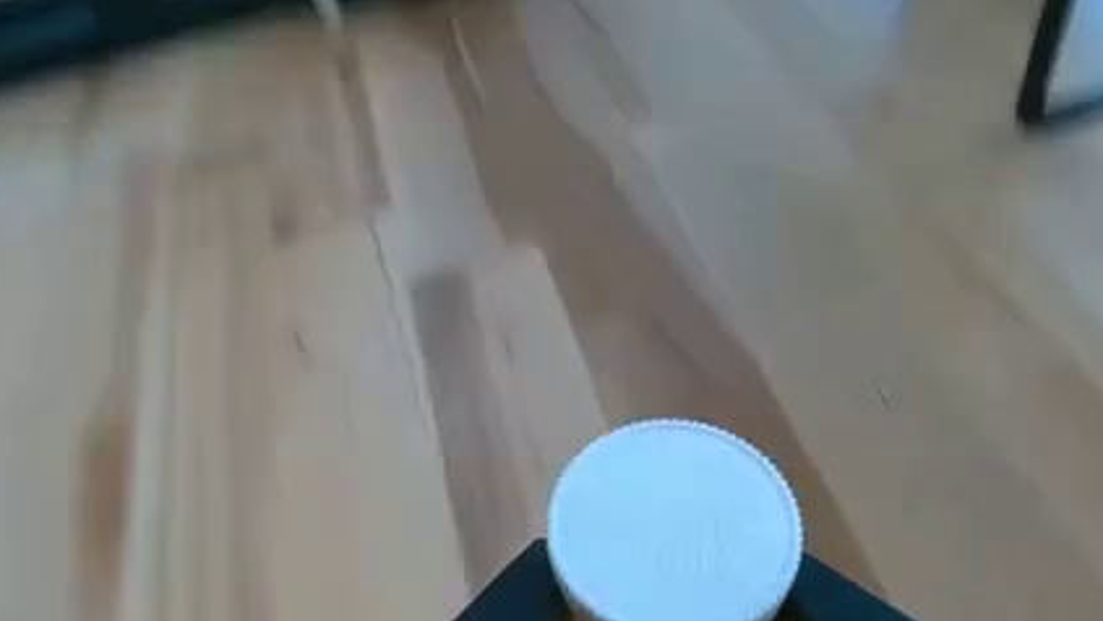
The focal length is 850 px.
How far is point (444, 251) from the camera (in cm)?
27.5
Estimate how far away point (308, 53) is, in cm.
37.4
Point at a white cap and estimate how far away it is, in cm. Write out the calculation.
Pixel: (676, 512)
Endpoints: (548, 544), (801, 544)
Span in the image = 801 - 548 = 253 px
Real span ≈ 2.5 cm
Distance = focal length * real span / span in the image = 850 * 2.5 / 253 = 8.4 cm
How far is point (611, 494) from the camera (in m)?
0.088
